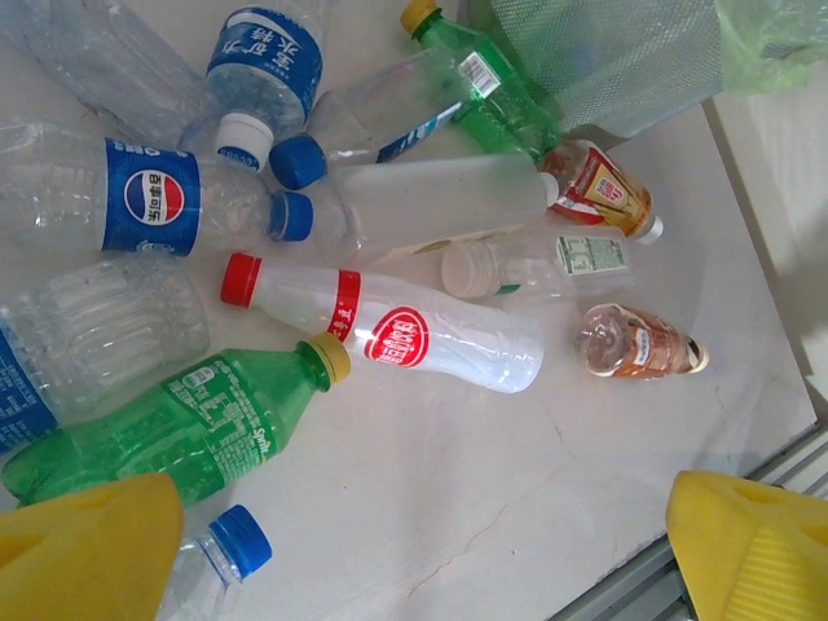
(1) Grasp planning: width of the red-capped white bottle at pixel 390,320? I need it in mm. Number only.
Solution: 50
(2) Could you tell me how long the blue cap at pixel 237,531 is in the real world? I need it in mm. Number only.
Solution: 31
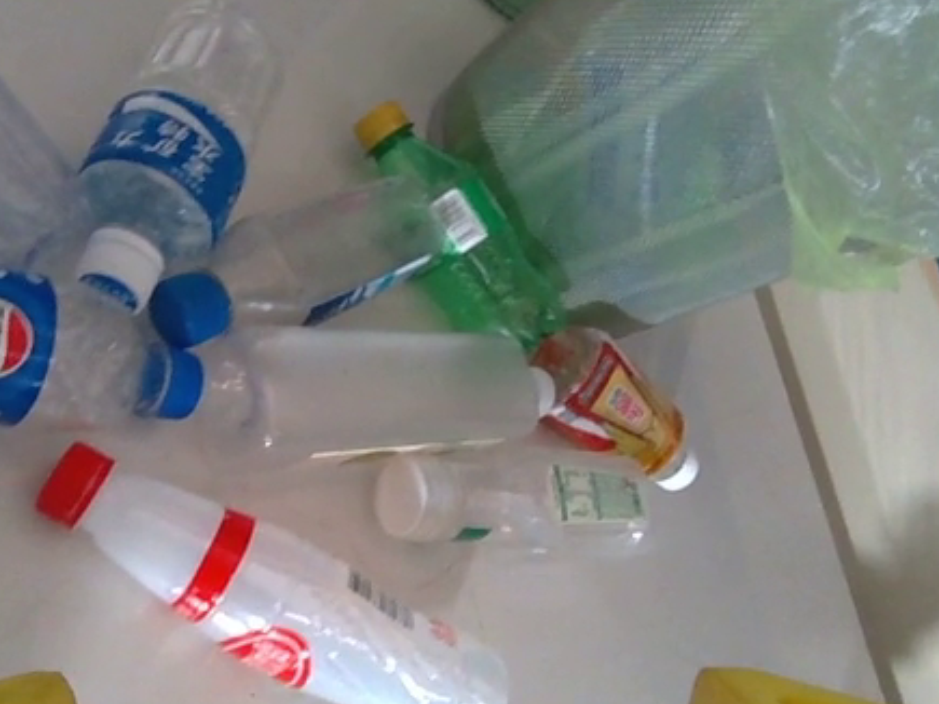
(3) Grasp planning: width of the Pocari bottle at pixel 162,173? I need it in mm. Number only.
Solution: 60
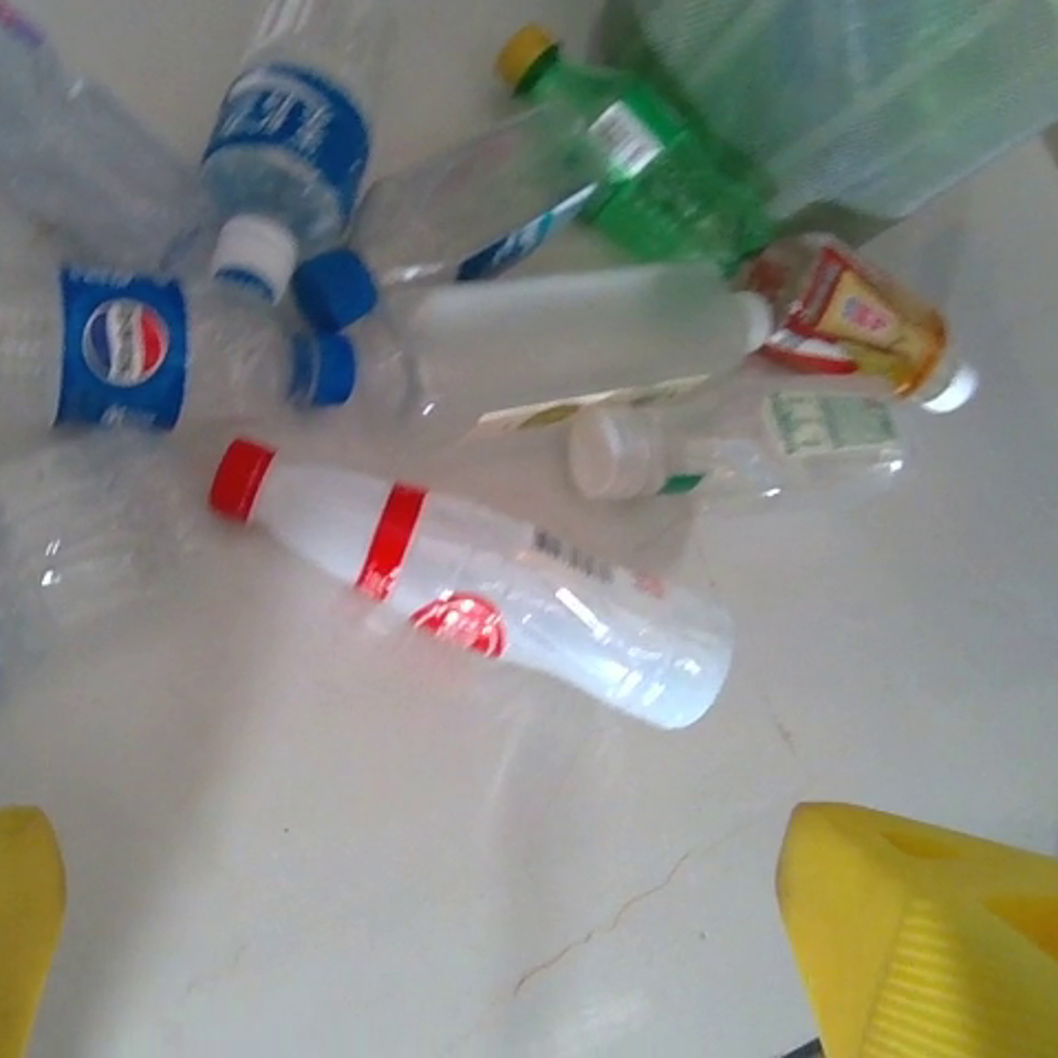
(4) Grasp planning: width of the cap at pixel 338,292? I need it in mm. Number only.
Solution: 32
